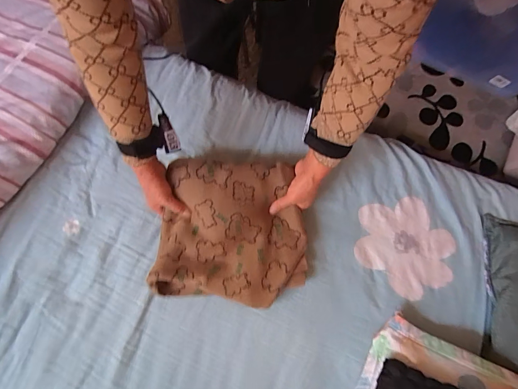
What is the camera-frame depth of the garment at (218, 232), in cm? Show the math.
Edge pixels: (150, 270), (308, 270)
Real span parallel to the image plane ≈ 30.2 cm
Apparent span = 308 - 150 = 158 px
Focal length ≈ 320 px
Depth = focal length * real span / apparent span = 320 * 30.2 / 158 = 61.2 cm
